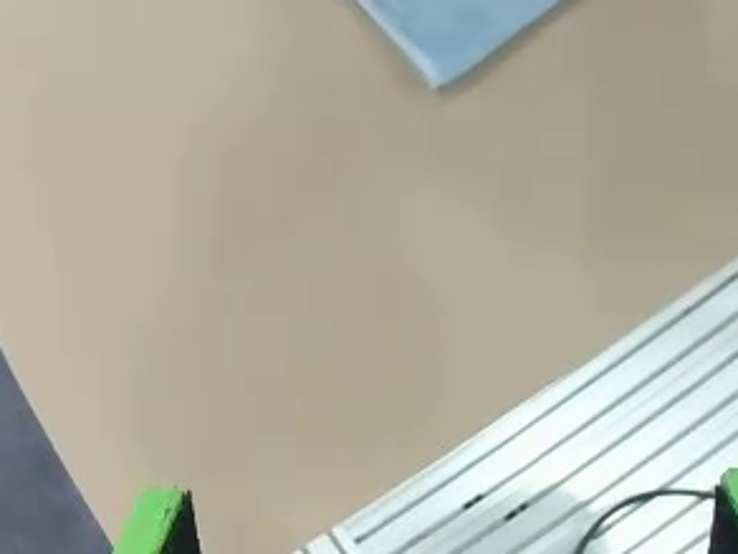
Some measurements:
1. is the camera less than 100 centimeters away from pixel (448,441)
yes
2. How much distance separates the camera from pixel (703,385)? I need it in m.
0.797 meters
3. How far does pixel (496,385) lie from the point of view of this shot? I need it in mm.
691 millimeters
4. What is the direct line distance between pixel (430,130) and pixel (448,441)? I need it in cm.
24.2 centimeters
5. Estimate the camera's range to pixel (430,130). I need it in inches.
28.2 inches
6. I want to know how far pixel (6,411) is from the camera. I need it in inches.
66.7 inches
